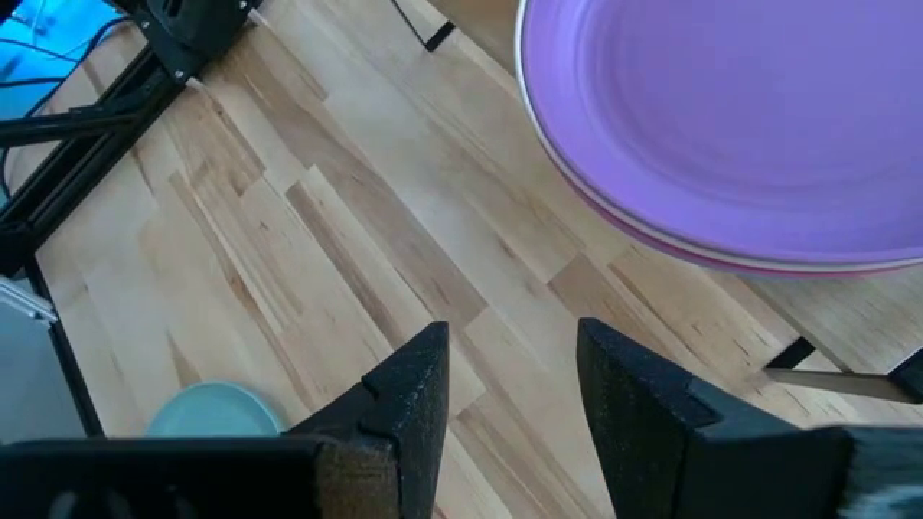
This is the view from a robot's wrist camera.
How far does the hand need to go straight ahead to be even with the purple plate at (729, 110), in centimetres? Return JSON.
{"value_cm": 9.1}

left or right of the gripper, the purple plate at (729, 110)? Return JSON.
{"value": "right"}

